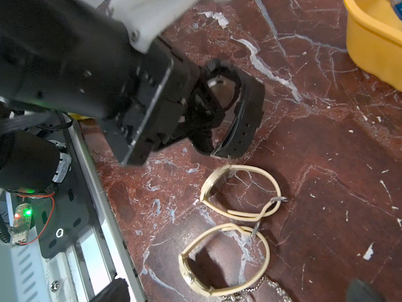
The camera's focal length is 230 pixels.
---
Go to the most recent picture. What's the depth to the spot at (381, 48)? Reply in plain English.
Depth: 16.3 cm.
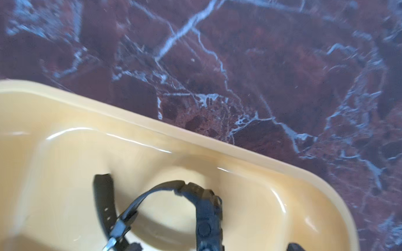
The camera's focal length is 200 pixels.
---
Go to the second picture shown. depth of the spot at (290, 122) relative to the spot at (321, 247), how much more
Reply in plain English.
by 5.2 cm
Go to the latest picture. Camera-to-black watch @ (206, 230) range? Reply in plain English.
It's 11.8 cm away.
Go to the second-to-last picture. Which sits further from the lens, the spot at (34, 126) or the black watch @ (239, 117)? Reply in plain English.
The spot at (34, 126) is further away.
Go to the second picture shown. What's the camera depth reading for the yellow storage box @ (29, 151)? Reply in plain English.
Somewhere near 15.9 cm.
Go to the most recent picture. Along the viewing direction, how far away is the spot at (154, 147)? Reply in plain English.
About 16.8 cm from the camera.
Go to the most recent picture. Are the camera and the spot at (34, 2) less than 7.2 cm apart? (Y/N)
N
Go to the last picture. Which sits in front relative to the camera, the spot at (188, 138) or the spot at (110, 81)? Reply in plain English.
The spot at (188, 138) is closer.
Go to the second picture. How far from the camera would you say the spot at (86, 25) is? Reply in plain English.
Close to 18.0 cm.
